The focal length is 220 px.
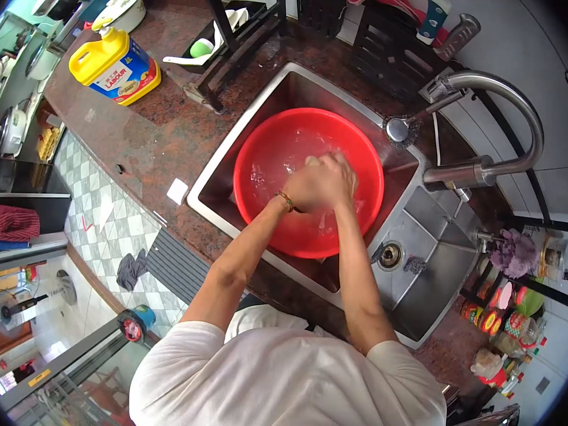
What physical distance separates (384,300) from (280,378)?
651 mm

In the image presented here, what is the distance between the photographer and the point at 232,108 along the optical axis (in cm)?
45.2

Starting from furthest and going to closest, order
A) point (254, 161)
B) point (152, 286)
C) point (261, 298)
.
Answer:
1. point (152, 286)
2. point (254, 161)
3. point (261, 298)

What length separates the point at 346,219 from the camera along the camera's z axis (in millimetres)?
404

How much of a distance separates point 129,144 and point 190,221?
286 millimetres

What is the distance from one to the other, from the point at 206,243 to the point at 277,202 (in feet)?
0.598

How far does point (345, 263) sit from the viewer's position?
39.9 centimetres

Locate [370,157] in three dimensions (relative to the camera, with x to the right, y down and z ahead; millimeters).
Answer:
(234, -149, 543)

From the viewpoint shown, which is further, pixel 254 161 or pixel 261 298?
pixel 254 161

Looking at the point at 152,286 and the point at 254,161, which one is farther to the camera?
the point at 152,286

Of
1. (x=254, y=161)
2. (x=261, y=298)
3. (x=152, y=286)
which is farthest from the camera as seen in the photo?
(x=152, y=286)

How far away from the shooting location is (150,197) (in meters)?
0.461

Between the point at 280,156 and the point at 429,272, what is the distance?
65.3 cm

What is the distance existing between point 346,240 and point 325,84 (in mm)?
354

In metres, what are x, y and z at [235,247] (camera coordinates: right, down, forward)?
(-0.088, 0.063, 0.385)

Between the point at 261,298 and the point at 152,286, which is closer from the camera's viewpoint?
the point at 261,298

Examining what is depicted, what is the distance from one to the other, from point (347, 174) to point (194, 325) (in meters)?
0.364

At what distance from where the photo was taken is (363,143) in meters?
0.537

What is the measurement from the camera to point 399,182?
1.887 feet

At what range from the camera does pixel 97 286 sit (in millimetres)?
1309

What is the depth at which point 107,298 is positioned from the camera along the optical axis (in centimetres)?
132.3

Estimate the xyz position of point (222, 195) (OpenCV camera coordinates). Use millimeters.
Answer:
(-179, -50, 622)

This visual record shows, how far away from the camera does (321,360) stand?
23.4cm
